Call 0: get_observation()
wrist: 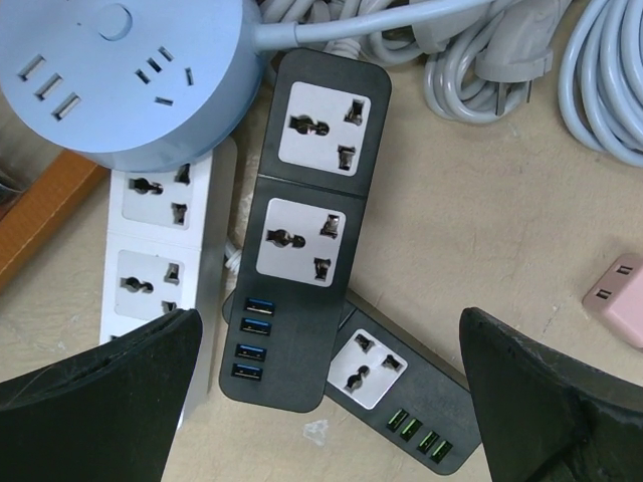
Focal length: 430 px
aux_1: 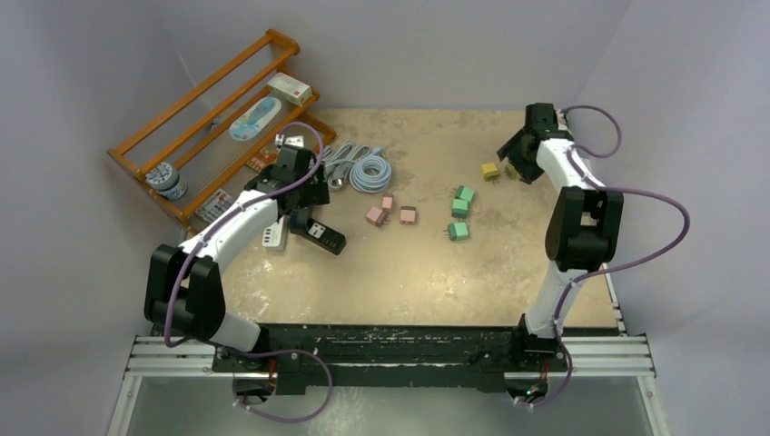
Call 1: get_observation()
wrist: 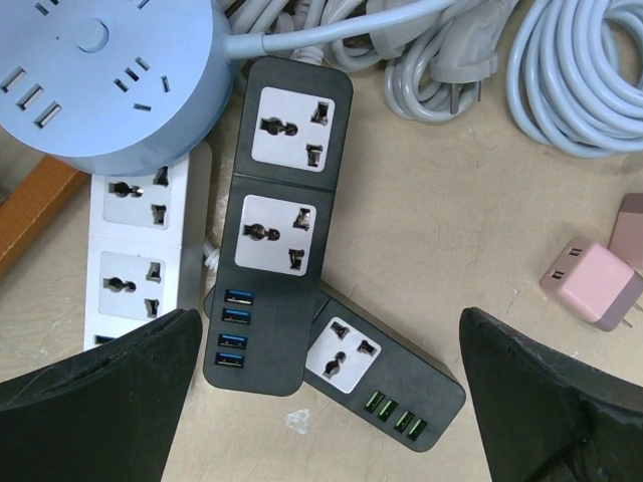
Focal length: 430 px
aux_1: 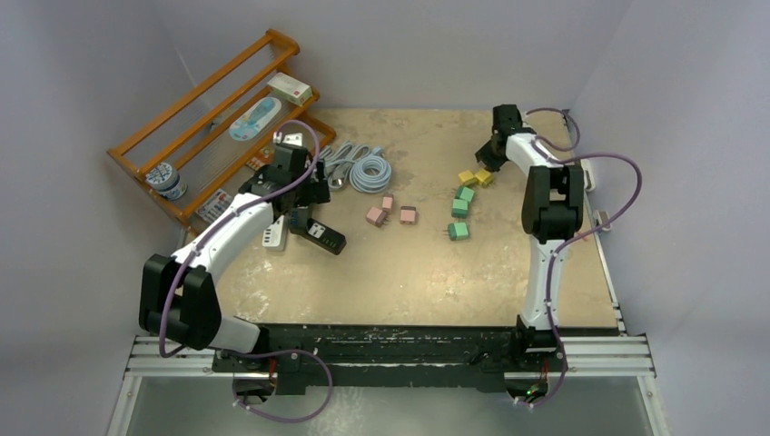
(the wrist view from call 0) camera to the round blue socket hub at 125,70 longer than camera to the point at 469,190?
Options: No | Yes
No
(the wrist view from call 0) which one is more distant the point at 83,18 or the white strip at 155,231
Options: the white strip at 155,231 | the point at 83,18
the white strip at 155,231
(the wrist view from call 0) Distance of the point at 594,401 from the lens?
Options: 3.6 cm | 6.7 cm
6.7 cm
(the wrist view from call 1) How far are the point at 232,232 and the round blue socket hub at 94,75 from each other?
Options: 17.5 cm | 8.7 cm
8.7 cm
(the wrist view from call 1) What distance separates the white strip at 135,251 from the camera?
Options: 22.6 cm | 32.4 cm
22.6 cm
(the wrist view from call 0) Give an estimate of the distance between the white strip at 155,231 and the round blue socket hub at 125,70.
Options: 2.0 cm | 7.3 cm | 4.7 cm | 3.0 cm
7.3 cm
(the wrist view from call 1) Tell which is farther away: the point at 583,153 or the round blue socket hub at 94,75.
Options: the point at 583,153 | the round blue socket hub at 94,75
the point at 583,153
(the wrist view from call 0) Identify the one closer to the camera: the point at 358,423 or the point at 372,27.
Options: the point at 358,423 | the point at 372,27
the point at 372,27
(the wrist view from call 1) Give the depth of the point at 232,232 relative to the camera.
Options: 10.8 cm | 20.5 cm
20.5 cm
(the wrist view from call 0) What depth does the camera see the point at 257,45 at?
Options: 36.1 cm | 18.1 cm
18.1 cm
